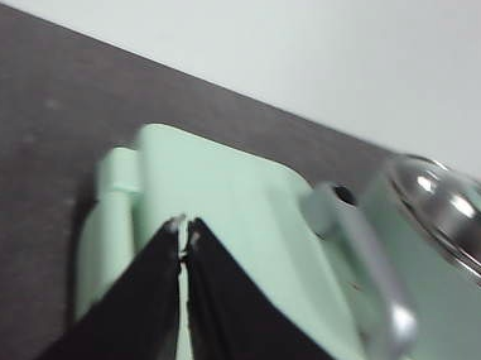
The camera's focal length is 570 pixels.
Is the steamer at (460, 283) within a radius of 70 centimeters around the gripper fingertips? Yes.
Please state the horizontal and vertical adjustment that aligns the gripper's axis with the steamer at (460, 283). Right 18.5 centimeters, then down 18.1 centimeters.
